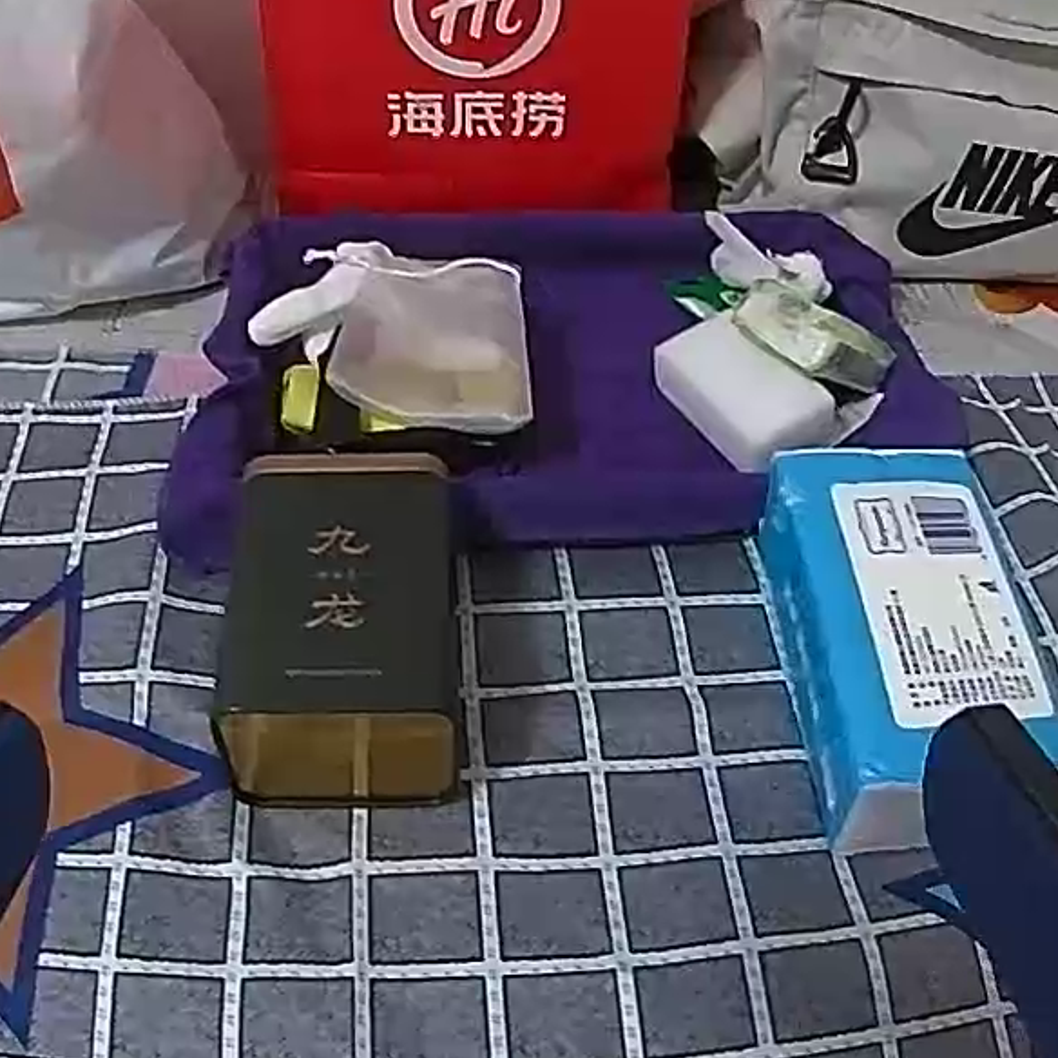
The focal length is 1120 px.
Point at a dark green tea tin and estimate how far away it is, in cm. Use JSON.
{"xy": [343, 633], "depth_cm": 36.1}
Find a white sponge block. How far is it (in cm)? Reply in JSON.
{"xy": [741, 397], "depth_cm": 50.5}
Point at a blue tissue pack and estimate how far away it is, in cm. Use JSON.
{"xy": [913, 642], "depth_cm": 37.1}
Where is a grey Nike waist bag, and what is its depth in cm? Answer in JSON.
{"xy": [977, 153], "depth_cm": 59.5}
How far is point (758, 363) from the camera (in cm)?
51.4
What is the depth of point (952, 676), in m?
0.359
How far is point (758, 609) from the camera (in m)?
0.454
